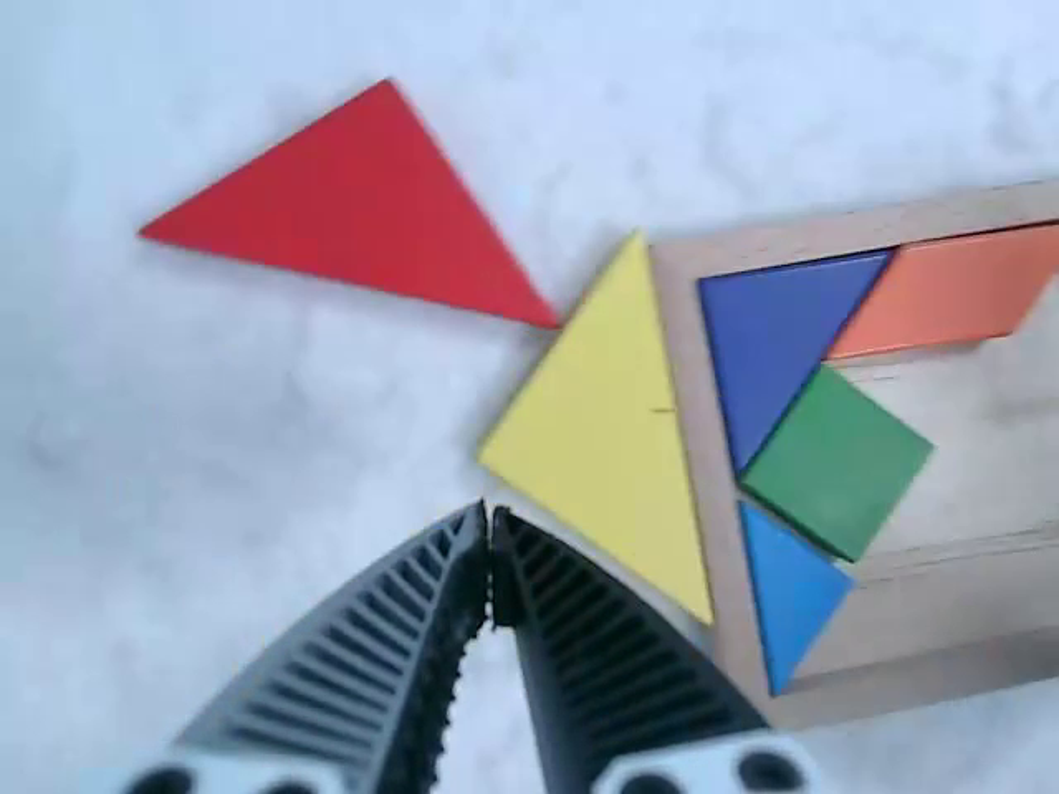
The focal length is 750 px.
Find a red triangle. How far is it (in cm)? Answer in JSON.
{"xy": [348, 207], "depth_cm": 16.8}
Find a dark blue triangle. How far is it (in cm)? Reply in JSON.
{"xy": [780, 348], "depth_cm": 18.0}
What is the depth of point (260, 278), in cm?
17.5
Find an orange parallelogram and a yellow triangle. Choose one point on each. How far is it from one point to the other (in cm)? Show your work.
Orange parallelogram: at (960, 288), depth ≈ 18.3 cm
Yellow triangle: at (611, 439), depth ≈ 17.5 cm
Gap in the image plane ≈ 9.3 cm
Depth gap = 18.3 - 17.5 = 0.8 cm
Total distance = √(gap in the image plane² + depth gap²) = √(9.3² + 0.8²) = 9.3 cm
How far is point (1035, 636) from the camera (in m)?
0.193
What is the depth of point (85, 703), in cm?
17.2
